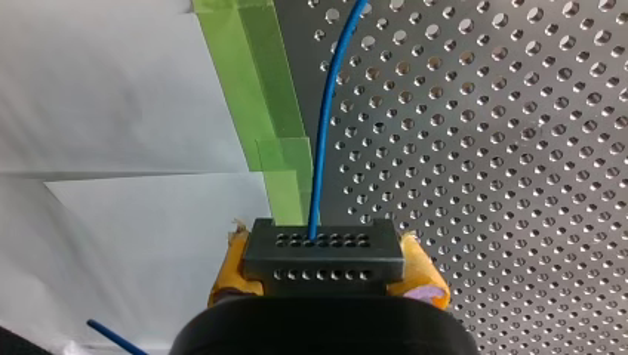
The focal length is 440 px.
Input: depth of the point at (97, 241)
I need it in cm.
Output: Approx. 42.4 centimetres.
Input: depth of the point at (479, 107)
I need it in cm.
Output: Approx. 30.4 centimetres.
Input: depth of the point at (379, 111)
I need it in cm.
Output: Approx. 31.3 centimetres.
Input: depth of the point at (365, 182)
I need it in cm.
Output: Approx. 34.6 centimetres.
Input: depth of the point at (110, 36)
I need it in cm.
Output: Approx. 30.3 centimetres.
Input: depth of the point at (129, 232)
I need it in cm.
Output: Approx. 41.2 centimetres.
